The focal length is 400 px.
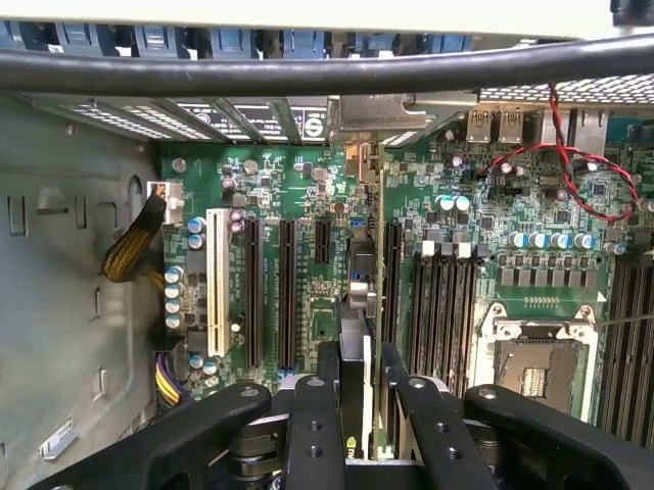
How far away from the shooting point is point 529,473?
93 millimetres

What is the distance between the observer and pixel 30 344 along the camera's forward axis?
0.144m

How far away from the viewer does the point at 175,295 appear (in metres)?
0.239

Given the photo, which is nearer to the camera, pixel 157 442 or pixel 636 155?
pixel 157 442

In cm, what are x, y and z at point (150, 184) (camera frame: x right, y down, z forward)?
(-9.4, -3.5, 21.4)

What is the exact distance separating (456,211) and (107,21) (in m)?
0.203

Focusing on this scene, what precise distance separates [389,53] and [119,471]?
12.6cm

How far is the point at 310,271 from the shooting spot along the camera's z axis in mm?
246

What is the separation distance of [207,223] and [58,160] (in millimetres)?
84

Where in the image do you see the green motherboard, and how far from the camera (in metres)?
(266,184), 0.239 metres

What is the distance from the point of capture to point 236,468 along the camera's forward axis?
9.6cm

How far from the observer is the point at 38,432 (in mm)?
149

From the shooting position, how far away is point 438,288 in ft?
0.800

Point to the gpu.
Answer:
(358, 281)

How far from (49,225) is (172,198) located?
76 mm

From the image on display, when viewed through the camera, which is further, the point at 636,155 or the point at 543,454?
the point at 636,155

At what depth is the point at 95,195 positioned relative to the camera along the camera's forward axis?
184mm

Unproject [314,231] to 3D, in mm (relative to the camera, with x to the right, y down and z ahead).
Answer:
(-7, -11, 243)
